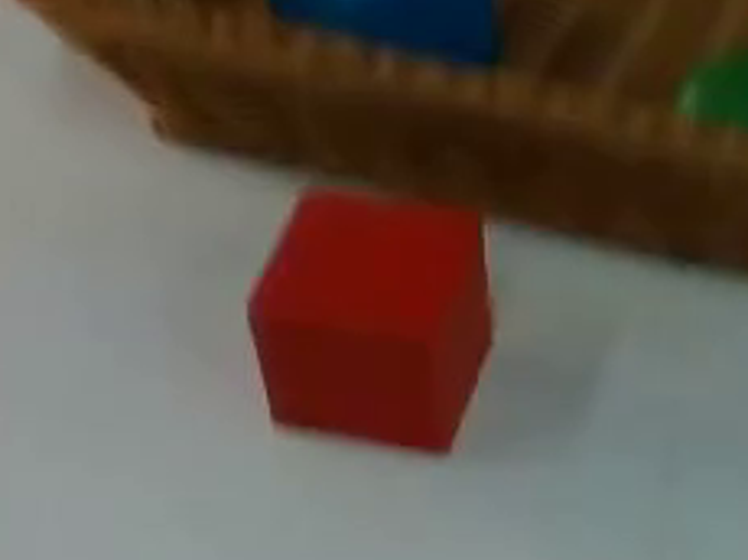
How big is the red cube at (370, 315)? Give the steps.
True size ≈ 6.3 cm
Edges: (353, 438), (387, 200)
Size in the image = √((387 − 353)² + (438 − 200)²) = 240 px
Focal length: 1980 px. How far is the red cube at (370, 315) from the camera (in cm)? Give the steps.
Depth = focal length × true size ÷ size in the image = 1980 × 6.3 ÷ 240 = 52.0 cm
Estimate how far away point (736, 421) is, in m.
0.540
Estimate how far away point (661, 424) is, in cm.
53.9
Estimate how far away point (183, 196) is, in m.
0.594
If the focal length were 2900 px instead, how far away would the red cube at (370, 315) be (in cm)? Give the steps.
Depth = focal length × true size ÷ size in the image = 2900 × 6.3 ÷ 240 = 76.1 cm
